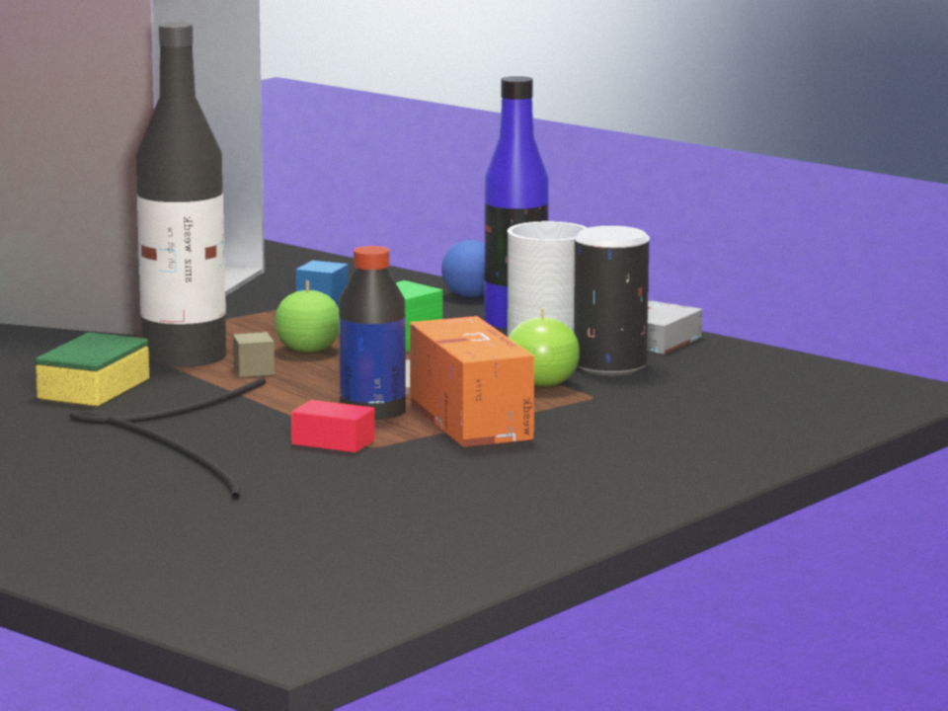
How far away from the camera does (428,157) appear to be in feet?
25.49

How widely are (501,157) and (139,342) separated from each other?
39.3 centimetres

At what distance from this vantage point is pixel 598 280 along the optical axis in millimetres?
2546

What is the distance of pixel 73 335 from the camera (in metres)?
2.70

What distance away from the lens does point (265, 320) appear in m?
2.75

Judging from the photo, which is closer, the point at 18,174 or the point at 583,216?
the point at 18,174

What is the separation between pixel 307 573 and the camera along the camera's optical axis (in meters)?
2.08

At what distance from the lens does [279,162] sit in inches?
303.38

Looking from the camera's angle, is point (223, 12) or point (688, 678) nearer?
point (223, 12)

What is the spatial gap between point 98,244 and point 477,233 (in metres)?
4.25

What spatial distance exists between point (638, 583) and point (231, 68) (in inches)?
74.54

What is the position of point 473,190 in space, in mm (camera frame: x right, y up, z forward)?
(-1, 419, 7379)

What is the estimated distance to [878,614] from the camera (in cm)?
445.7

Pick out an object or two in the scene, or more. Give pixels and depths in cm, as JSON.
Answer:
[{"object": "bottle", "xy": [181, 217], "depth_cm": 255.8}]

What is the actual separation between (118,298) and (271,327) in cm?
14.5

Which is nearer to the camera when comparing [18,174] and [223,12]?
[18,174]

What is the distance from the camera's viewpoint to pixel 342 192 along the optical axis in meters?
7.36

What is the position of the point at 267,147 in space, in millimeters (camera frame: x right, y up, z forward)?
(-561, 564, 7894)
